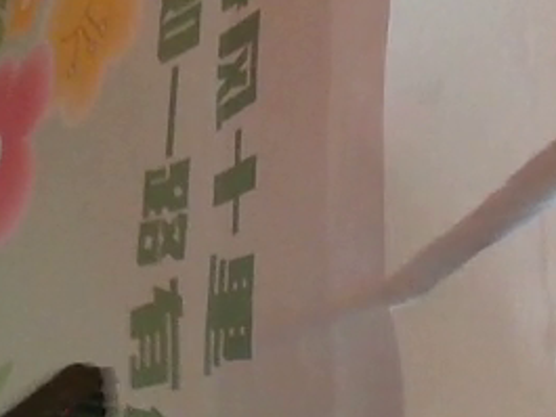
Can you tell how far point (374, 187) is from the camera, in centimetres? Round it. 10
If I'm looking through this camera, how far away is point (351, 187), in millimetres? 108
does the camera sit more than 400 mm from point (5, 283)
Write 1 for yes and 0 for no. 0
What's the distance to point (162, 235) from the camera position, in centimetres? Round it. 15
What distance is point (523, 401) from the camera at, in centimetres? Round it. 18
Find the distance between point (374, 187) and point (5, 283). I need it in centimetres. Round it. 14
